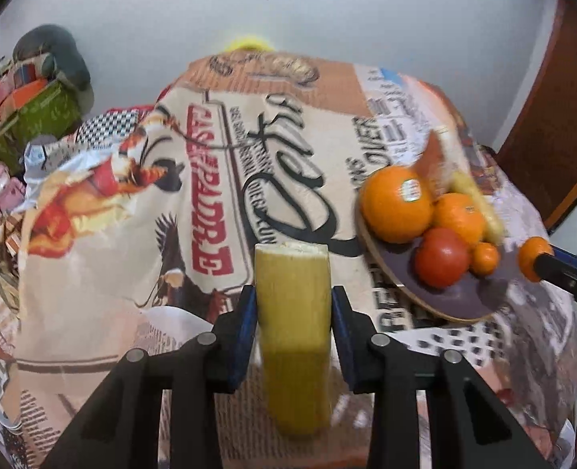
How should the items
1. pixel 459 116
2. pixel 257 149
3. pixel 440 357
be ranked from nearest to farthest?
pixel 440 357 < pixel 257 149 < pixel 459 116

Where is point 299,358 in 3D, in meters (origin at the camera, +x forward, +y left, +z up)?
(0.099, -0.005, -0.055)

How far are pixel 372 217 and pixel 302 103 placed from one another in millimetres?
250

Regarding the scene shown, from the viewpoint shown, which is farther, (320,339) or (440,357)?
(320,339)

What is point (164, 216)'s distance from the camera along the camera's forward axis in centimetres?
19.1

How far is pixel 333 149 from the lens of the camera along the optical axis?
29.6 centimetres

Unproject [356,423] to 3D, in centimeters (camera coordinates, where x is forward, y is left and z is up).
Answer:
(11.9, -4.2, -12.2)

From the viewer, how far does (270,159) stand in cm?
25.0

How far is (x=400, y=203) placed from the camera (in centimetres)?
17.0

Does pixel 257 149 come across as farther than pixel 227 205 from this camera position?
Yes

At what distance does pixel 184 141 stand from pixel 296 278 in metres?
0.243

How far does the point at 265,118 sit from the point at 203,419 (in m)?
0.325

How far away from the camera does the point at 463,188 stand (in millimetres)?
220

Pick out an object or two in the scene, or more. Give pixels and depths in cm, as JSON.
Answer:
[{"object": "printed tablecloth", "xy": [115, 220], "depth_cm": 16.3}]

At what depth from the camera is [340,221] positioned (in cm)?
22.1

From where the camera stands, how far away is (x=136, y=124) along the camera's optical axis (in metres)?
0.540

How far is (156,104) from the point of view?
0.250 meters

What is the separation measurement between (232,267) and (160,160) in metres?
0.139
